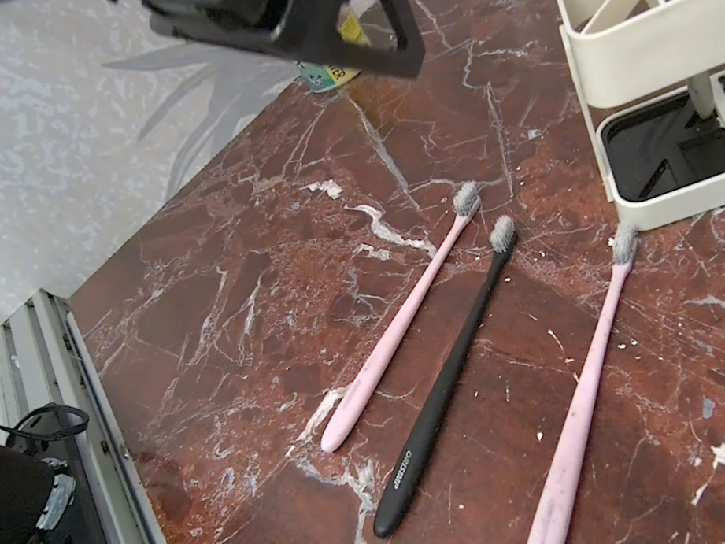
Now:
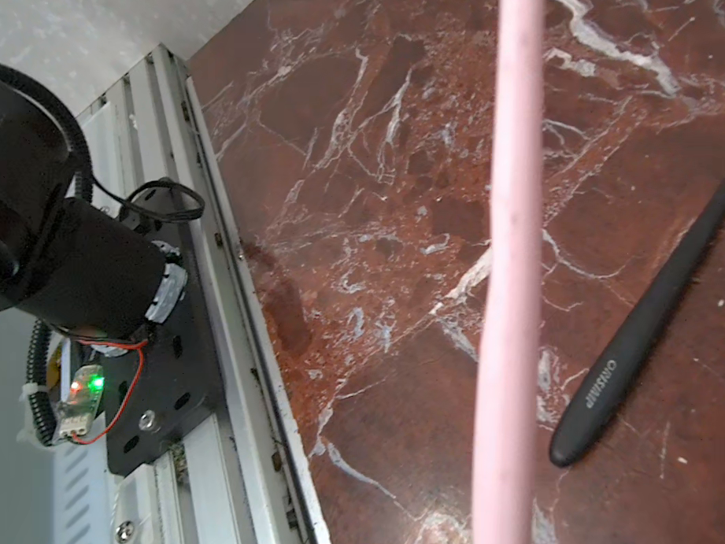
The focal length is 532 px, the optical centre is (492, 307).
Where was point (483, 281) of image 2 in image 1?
[323, 420]
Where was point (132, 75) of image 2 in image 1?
[13, 320]
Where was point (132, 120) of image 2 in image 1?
[14, 359]
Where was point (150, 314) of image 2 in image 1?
[41, 523]
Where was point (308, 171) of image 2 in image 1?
[181, 369]
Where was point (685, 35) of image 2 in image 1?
[442, 223]
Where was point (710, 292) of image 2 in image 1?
[469, 388]
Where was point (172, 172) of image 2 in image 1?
[56, 397]
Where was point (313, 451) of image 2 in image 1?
out of view
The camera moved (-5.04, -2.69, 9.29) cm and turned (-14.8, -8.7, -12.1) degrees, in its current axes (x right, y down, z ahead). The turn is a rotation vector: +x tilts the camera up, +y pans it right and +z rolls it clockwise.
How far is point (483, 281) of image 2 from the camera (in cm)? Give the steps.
Same point in image 1: (323, 420)
Lens distortion: small, but non-square pixels can throw off triangulation
Depth ≈ 24.2 cm
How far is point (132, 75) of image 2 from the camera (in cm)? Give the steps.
Same point in image 1: (13, 320)
Lens distortion: small, but non-square pixels can throw off triangulation
Depth ≈ 51.4 cm
